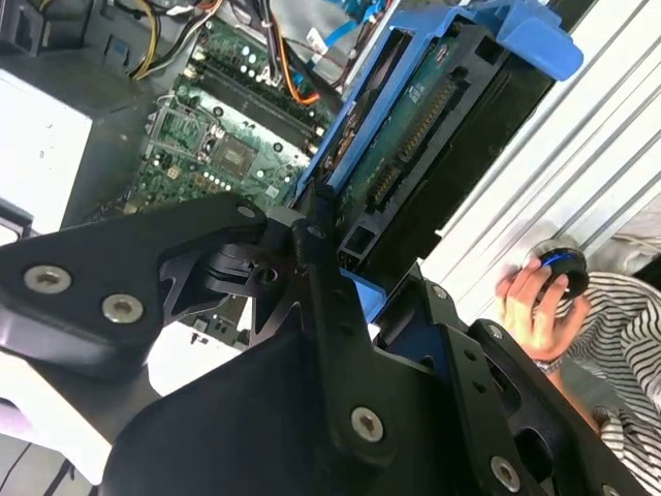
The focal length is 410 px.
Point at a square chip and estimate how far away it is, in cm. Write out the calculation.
Location: (232, 157)
Endpoints: (217, 147), (249, 166)
Apparent span = √((249 − 217)² + (166 − 147)²) = 37 px
Actual span ≈ 4.2 cm
Distance = focal length × actual span ÷ apparent span = 410 × 4.2 ÷ 37 = 46.5 cm
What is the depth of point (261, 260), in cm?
11.9
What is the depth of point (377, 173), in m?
0.125
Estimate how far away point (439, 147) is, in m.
0.113
